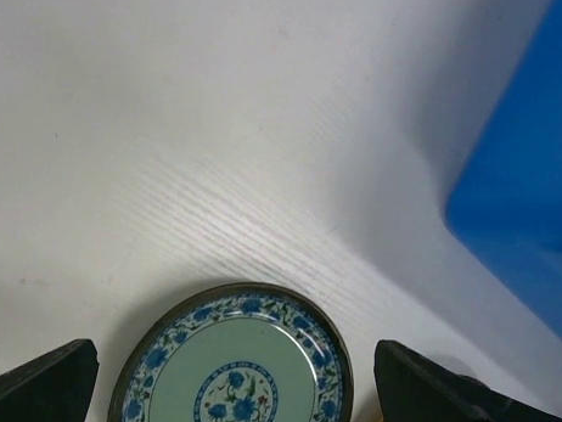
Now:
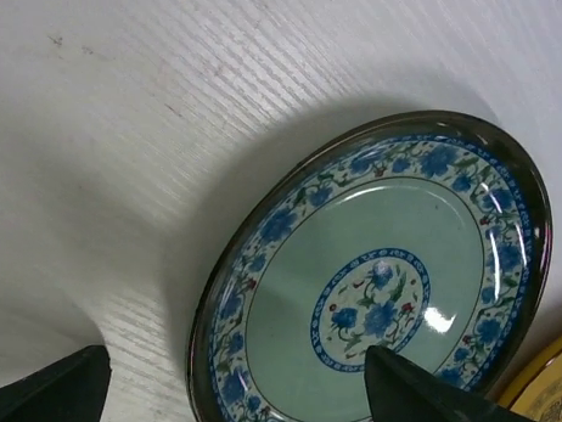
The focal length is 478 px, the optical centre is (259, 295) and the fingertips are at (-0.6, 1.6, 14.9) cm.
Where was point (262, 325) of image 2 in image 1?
[159, 421]
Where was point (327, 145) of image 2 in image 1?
[178, 305]
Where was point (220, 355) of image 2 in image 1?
out of view
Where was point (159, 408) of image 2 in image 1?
out of view
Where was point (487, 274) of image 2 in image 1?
[315, 369]
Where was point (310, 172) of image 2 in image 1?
[168, 324]
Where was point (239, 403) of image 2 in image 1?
out of view
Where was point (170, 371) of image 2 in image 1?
out of view
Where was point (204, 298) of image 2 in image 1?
[112, 403]
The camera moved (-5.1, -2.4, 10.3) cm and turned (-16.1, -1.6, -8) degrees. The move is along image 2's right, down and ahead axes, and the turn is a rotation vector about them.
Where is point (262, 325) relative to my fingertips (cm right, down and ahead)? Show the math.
Same point in image 1: (159, 421)
Lens distortion: small
With the camera's turn undone = (159, 421) rotated by (16.1, 1.6, 8) degrees = (169, 270)
Disparity in x = 169 - 262 = -93 px
Pixels from centre = 169 - 259 = -90 px
Depth = (focal length × move right - pixels from centre × move ahead) / disparity = (478 × (-5.1) - (-90) × 10.3) / (-93) = (-2437.8 - (-927)) / (-93) = -1510.8 / (-93) = 16.2 cm
Right of the camera = (x - centre x) × depth / focal length = (262 - 259) × 16.2 / 478 = 0.1 cm
Down from the camera = (y - centre y) × depth / focal length = (325 - 295) × 16.2 / 478 = 1.0 cm
Offset = (right, down, depth) - fingertips = (0.1, 1.0, 16.2) - (-0.6, 1.6, 14.9) = (0.7, -0.6, 1.3) cm
Would the fingertips close on that exact spot? maybe
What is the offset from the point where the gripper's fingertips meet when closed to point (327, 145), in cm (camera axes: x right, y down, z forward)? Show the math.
Same point in image 1: (178, 305)
Lens distortion: small
With the camera's turn undone = (178, 305) rotated by (16.1, 1.6, 8) degrees = (198, 157)
Disparity in x = 198 - 327 = -129 px
Pixels from centre = 198 - 259 = -61 px
Depth = (focal length × move right - pixels from centre × move ahead) / disparity = (478 × (-5.1) - (-61) × 10.3) / (-129) = (-2437.8 - (-628.3)) / (-129) = -1809.5 / (-129) = 14.0 cm
Right of the camera = (x - centre x) × depth / focal length = (327 - 259) × 14.0 / 478 = 2.0 cm
Down from the camera = (y - centre y) × depth / focal length = (145 - 295) × 14.0 / 478 = -4.4 cm
Offset = (right, down, depth) - fingertips = (2.0, -4.4, 14.0) - (-0.6, 1.6, 14.9) = (2.6, -6.0, -0.9) cm
Would the fingertips close on that exact spot? no
